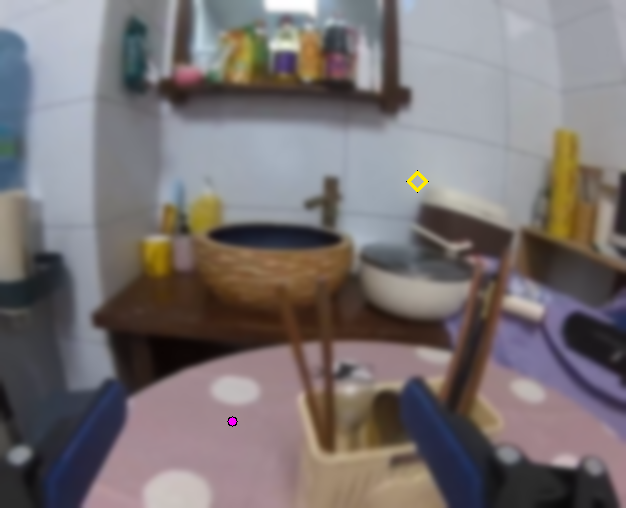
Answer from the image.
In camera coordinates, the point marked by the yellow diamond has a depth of 111 cm.
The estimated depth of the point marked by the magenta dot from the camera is 40 cm.
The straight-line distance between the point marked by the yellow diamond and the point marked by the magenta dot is 94 cm.
